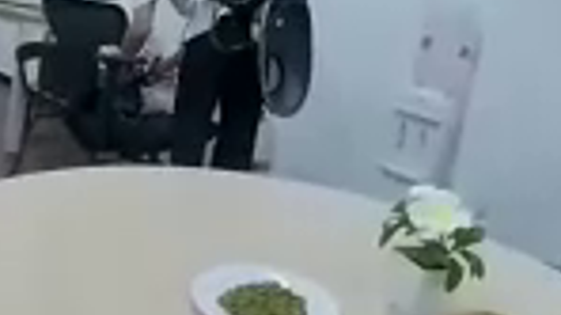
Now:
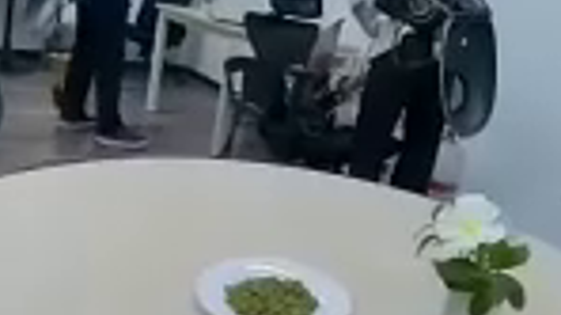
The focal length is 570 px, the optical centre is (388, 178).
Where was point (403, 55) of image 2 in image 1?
[222, 36]
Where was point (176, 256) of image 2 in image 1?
[146, 276]
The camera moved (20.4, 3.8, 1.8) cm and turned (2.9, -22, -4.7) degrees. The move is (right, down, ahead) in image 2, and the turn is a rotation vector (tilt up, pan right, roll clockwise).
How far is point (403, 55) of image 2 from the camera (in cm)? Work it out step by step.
In image 1: (222, 36)
Lens distortion: too large to triangulate
Estimated depth ~ 231.5 cm
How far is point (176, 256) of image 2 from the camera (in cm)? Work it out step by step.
In image 1: (146, 276)
Lens distortion: too large to triangulate
Estimated depth ~ 61.2 cm
